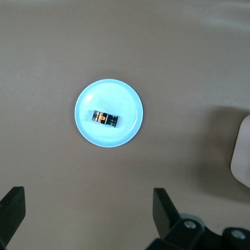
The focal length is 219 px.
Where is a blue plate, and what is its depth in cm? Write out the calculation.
Position in the image: (123, 99)
Edges: (74, 113), (143, 113)
Apparent size = 143 - 74 = 69 px
Actual size: about 18.8 cm
Depth = focal length * actual size / apparent size = 219 * 18.8 / 69 = 59.7 cm
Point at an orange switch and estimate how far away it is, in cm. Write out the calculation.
Position in the image: (106, 118)
Edges: (93, 115), (116, 122)
Apparent size = sqrt((116 - 93)^2 + (122 - 115)^2) = 24 px
Actual size: about 6.4 cm
Depth = focal length * actual size / apparent size = 219 * 6.4 / 24 = 58.4 cm
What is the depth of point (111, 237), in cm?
62.6
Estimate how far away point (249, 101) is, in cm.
60.5
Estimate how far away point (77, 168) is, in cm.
62.1
